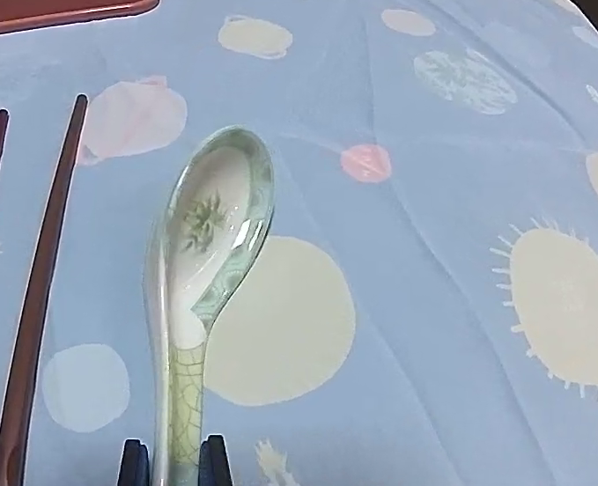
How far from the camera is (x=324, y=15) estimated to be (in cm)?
26.5

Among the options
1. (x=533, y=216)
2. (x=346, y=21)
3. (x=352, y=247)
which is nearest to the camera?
(x=352, y=247)

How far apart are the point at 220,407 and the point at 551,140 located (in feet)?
0.614

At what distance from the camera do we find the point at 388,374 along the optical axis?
14.1 centimetres

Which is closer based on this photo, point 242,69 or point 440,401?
point 440,401

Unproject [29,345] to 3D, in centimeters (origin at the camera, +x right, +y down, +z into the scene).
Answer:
(-7.1, 2.6, 13.0)

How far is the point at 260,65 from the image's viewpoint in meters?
0.225

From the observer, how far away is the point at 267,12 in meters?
0.261

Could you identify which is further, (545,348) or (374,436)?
(545,348)

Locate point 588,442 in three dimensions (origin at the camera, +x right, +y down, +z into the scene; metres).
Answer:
(0.087, 0.052, 0.135)

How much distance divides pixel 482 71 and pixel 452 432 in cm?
18.6

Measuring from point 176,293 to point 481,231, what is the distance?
10.4 cm

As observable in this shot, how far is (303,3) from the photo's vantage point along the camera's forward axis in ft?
0.895

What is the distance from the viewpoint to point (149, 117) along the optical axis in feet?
0.641

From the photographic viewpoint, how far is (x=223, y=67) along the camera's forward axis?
0.223m

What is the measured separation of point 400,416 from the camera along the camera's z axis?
5.25 inches

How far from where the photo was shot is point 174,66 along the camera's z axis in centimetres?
22.0

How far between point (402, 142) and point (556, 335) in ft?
0.293

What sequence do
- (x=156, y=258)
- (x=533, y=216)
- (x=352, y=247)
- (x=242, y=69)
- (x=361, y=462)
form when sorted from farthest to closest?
(x=242, y=69)
(x=533, y=216)
(x=352, y=247)
(x=156, y=258)
(x=361, y=462)

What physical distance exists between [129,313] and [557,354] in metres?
0.127

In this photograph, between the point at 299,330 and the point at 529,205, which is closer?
the point at 299,330

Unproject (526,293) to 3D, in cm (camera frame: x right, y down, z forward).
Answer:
(7.4, 1.4, 16.6)

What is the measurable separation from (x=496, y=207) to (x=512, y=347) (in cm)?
5.7
